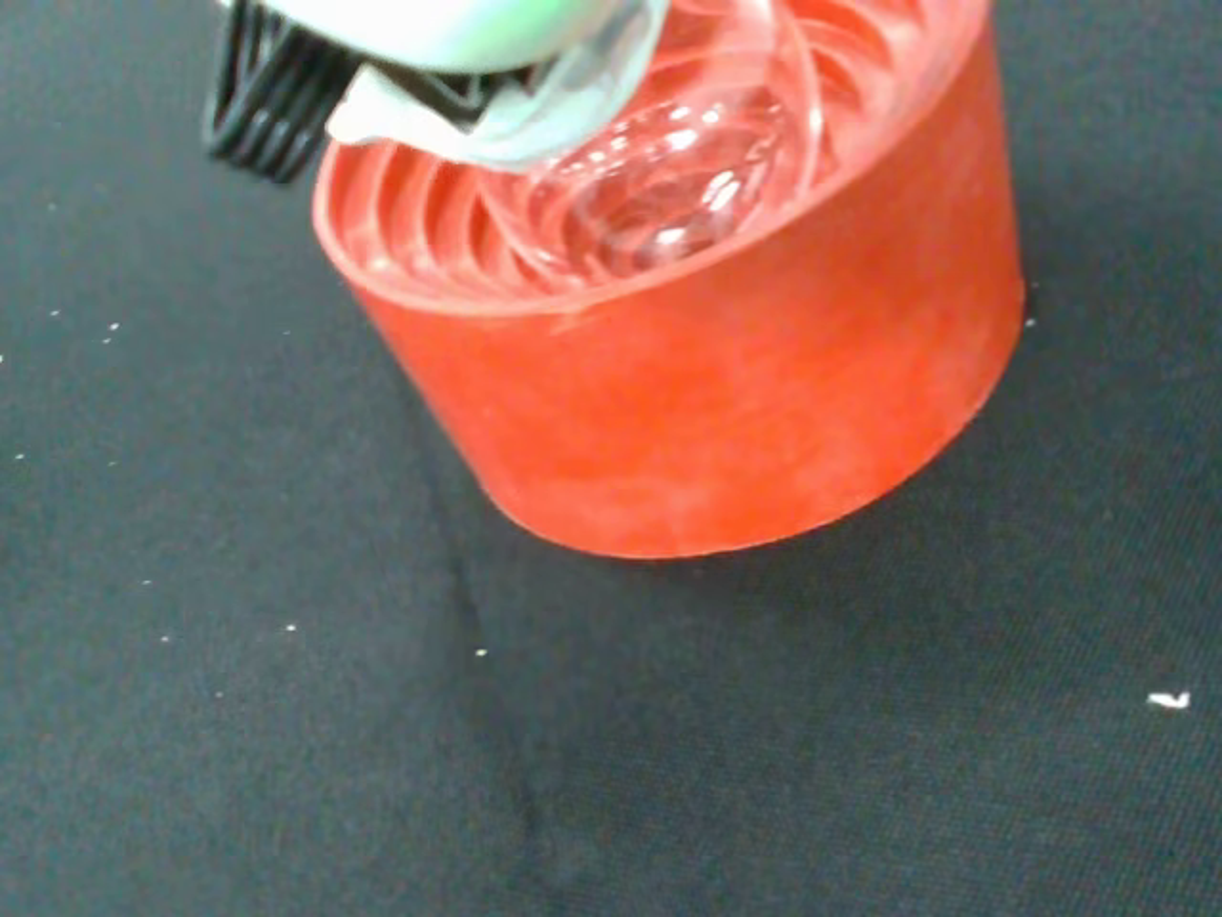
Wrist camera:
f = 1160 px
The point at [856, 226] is 5 centimeters above the table.
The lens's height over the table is 13 centimeters.
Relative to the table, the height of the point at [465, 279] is 4 centimeters.
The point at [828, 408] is 2 centimeters above the table.
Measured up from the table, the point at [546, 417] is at 3 centimeters.
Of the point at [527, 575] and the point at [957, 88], the point at [957, 88] is higher.
